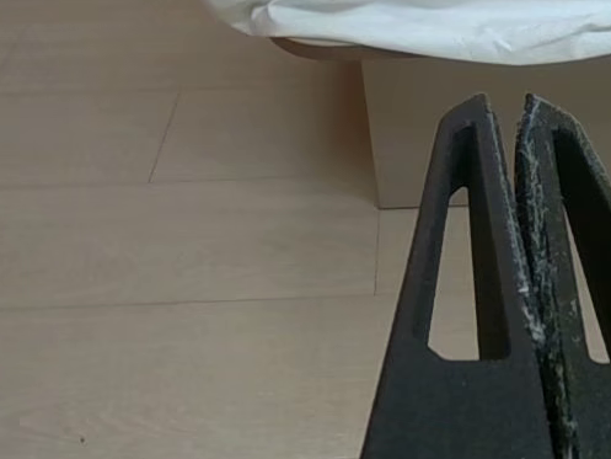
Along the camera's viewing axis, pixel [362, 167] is 1059 mm out.
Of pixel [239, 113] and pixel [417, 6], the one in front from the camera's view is pixel [417, 6].
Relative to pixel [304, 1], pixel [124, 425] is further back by 136 mm.
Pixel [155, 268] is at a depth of 1000 mm.
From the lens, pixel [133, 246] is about 1031 mm away.
